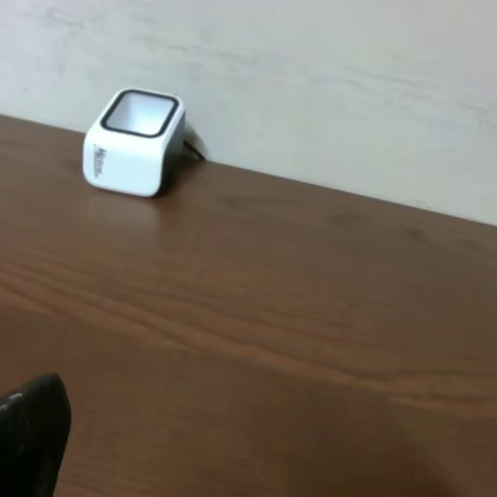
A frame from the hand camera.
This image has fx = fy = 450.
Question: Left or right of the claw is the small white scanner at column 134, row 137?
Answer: left

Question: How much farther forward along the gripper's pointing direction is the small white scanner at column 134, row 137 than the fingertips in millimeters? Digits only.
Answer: 416

